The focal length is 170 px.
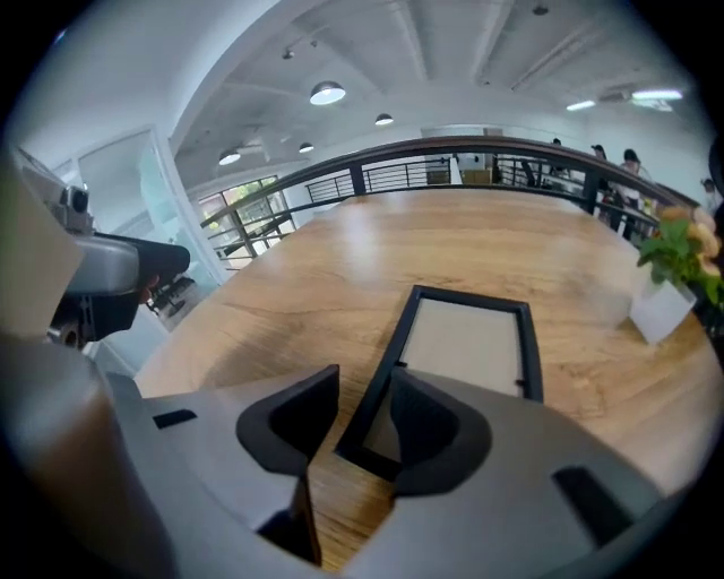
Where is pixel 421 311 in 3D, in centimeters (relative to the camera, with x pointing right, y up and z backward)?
(5.2, -2.6, -15.1)

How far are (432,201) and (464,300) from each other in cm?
44.0

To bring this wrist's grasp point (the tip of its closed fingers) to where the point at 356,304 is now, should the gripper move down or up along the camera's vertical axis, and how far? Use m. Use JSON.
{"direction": "up", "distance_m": 0.030}

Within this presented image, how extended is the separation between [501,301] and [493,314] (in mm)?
17

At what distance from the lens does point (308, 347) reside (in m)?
0.150

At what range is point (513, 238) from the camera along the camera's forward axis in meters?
0.237

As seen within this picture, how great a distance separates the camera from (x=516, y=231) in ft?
0.830

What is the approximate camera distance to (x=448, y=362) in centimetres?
10.9

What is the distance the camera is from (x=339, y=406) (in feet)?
0.343

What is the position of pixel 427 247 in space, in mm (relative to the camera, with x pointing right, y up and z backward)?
(99, 57, -258)

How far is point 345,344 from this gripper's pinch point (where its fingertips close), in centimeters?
4.1

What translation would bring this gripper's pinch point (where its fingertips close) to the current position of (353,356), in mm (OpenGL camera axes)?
(-2, -8, -29)

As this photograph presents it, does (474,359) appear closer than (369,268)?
Yes

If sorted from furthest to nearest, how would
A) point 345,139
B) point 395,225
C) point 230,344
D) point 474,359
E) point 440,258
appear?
1. point 345,139
2. point 395,225
3. point 440,258
4. point 230,344
5. point 474,359

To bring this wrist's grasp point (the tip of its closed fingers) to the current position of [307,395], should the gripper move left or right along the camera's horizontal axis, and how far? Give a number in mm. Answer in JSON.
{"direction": "left", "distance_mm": 19}

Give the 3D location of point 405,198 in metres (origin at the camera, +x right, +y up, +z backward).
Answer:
(0.148, 0.307, -0.572)

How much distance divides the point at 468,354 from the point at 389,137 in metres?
6.199

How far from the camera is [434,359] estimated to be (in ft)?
0.373

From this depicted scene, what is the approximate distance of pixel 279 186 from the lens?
3.225ft

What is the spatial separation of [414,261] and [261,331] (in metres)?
0.214

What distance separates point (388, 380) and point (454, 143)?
89.9 cm

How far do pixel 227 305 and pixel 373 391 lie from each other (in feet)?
0.887

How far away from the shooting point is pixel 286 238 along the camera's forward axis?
1.484 ft

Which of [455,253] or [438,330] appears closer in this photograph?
[438,330]

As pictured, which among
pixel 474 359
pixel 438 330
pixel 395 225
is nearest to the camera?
pixel 474 359

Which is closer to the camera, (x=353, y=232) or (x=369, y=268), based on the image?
(x=369, y=268)

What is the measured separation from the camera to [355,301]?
0.623 feet
